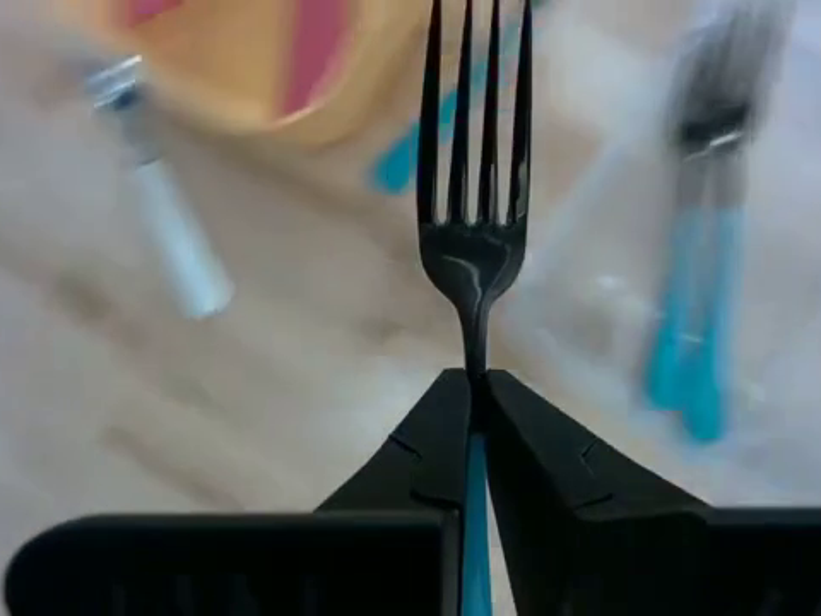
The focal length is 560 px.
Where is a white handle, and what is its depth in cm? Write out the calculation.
Location: (202, 284)
Endpoints: (143, 166), (215, 312)
Size in pixels = sqrt((215 - 143)**2 + (312 - 166)**2) = 163 px
Actual size ~ 8.9 cm
Distance = focal length * actual size / size in pixels = 560 * 8.9 / 163 = 30.6 cm
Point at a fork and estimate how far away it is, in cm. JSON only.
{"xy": [472, 248], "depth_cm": 10.9}
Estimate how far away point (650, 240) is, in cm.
27.0
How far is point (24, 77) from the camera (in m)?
0.308
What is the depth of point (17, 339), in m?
0.304
